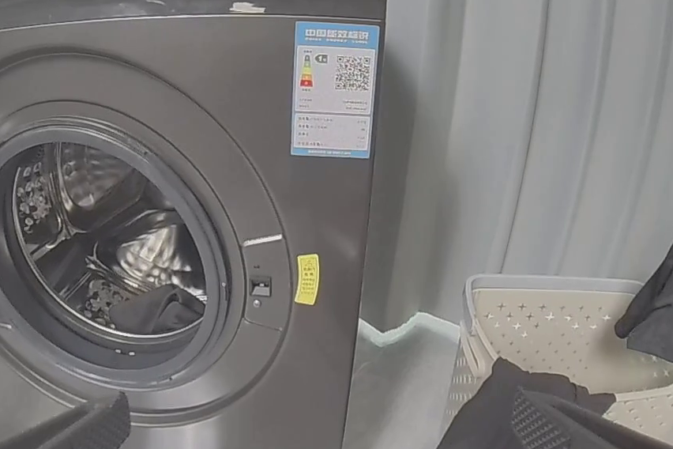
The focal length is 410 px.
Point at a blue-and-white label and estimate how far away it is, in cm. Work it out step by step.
Pixel: (331, 56)
Endpoints: (331, 155), (337, 23)
Size in pixels = sqrt((337 - 331)^2 + (155 - 23)^2) = 132 px
Real size ≈ 10.9 cm
Distance from the camera = focal length * real size / size in pixels = 410 * 10.9 / 132 = 33.9 cm
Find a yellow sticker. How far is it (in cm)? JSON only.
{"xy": [305, 258], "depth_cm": 37.9}
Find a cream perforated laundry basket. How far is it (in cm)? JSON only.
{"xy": [552, 326], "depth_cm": 65.9}
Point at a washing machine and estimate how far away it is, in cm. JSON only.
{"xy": [125, 81], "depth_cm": 33.7}
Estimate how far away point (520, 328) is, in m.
0.665
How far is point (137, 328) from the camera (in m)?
0.560
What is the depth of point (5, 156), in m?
0.363
